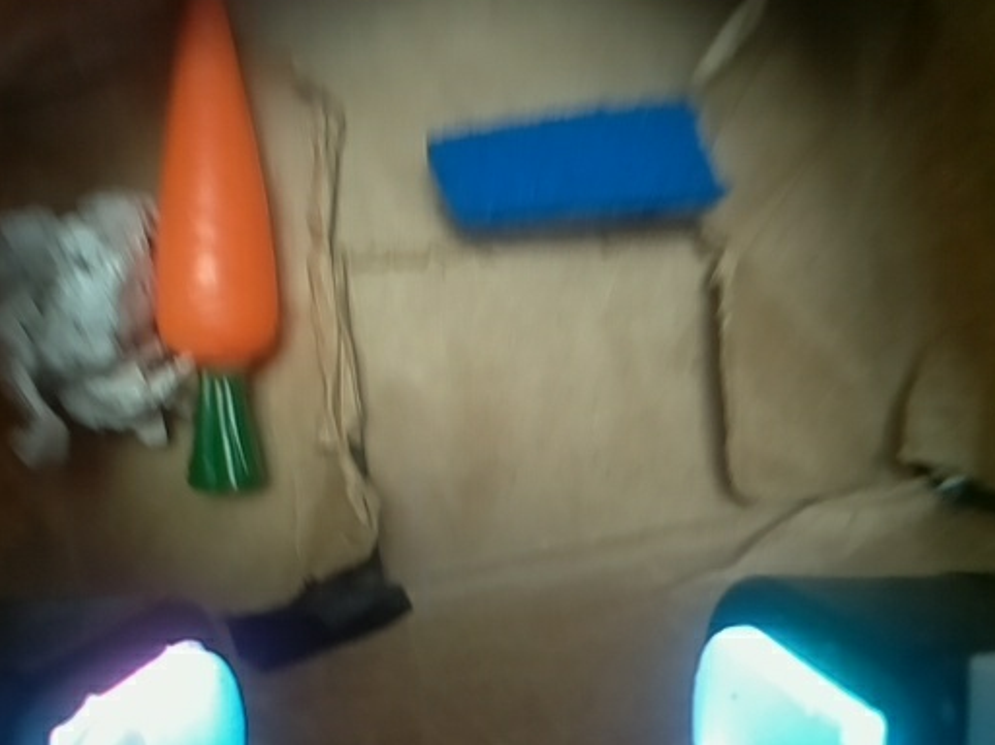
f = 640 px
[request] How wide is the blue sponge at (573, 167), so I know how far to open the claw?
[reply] 28 millimeters
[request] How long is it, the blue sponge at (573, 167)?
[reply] 68 millimeters
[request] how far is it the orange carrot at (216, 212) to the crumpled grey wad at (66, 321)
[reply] 42 millimeters
